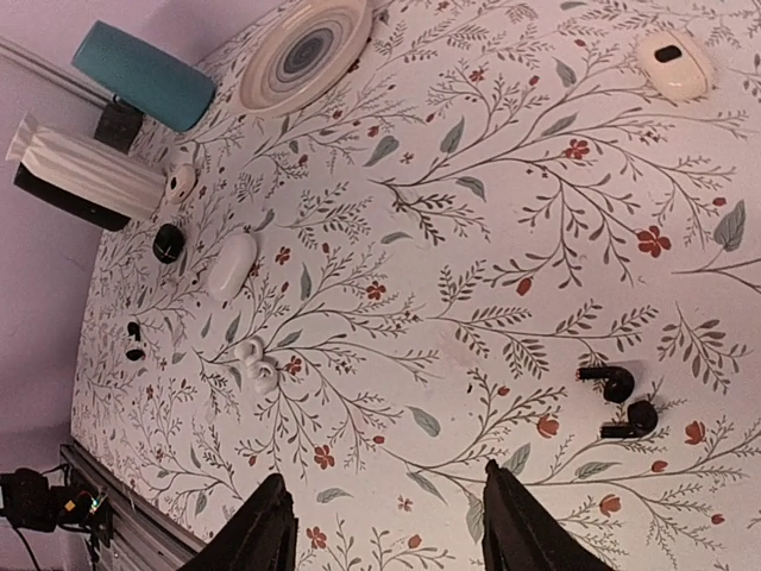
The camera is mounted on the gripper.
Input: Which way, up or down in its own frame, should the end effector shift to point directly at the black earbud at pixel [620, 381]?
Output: down
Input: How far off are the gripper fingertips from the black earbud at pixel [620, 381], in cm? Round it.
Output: 14 cm
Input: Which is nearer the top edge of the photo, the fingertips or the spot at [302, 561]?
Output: the fingertips
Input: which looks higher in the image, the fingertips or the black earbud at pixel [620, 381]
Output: the black earbud at pixel [620, 381]
